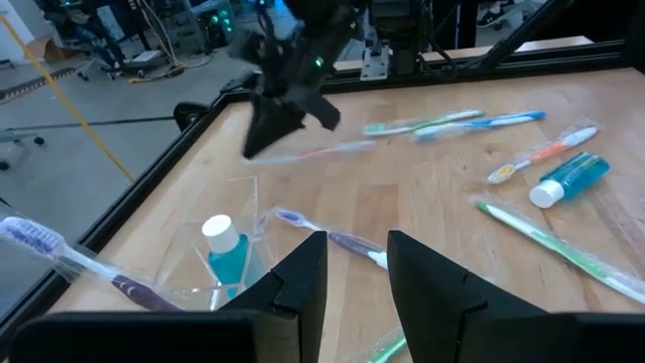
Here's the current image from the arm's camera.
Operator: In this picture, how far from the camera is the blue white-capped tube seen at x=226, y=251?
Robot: 24.6 cm.
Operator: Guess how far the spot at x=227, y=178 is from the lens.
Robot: 45.9 cm.
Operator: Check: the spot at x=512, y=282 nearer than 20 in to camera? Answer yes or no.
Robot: Yes.
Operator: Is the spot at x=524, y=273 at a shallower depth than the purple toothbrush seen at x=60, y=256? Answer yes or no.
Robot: No.
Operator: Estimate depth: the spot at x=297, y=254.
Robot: 8.5 cm.
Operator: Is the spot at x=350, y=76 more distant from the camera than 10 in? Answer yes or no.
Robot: Yes.
